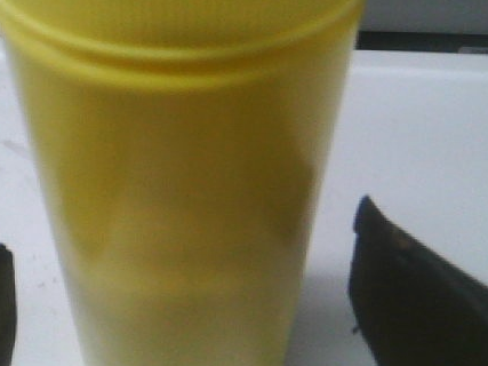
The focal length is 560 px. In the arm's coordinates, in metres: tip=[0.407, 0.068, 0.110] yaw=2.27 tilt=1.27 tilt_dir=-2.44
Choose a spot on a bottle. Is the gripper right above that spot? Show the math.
Bottle: pixel (176, 136)
Going straight down, the gripper lands at: (181, 264)
Error right in the picture ≈ 0.001 m
Error up in the picture ≈ -0.001 m
Picture right, in the arm's axes = (cos(yaw), sin(yaw)) = (cos(2.27), sin(2.27)) = (-0.644, 0.765)
Picture up, in the arm's axes = (-sin(yaw), cos(yaw)) = (-0.765, -0.644)
Move = error right × picture right + error up × picture up = 0.001 × (-0.644, 0.765) + (-0.001) × (-0.765, -0.644) = (0.000, 0.001) m
Goal = tip + move = (0.407, 0.068) + (0.000, 0.001) = (0.407, 0.069) m
Length of the move = √(0.000² + 0.001²) = 0.001 m
Lined up (within 0.02 m)? 0.001 < 0.02, so yes
